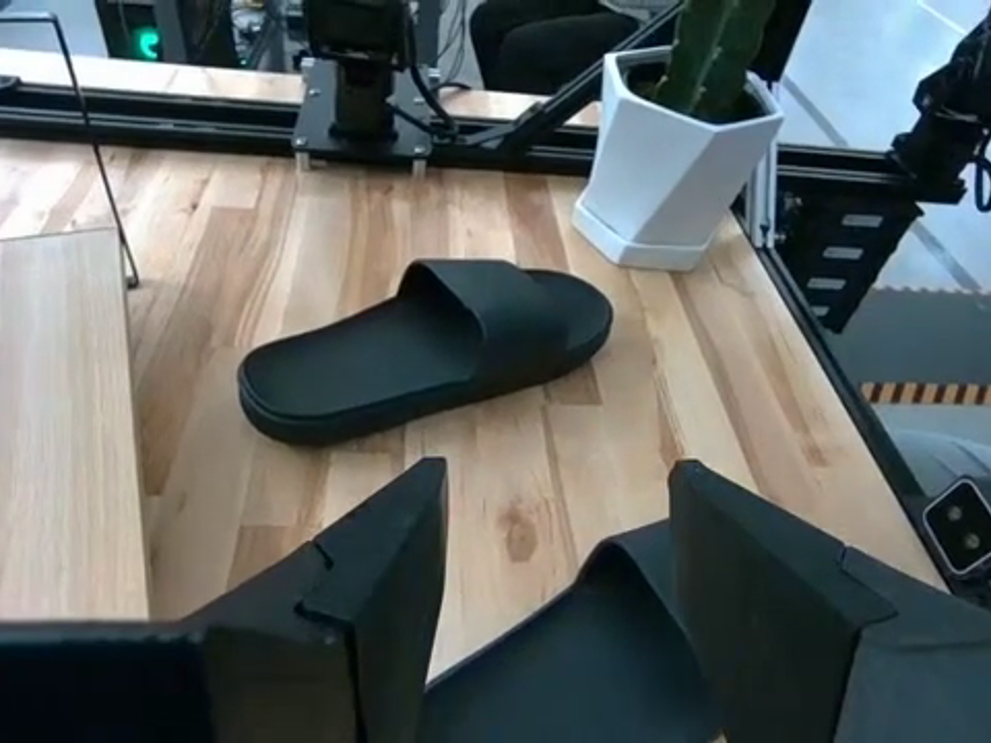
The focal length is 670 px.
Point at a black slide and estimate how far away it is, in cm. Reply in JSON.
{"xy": [488, 327], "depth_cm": 40.7}
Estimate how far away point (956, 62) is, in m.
0.654
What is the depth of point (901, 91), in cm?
329.1
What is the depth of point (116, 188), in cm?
56.7
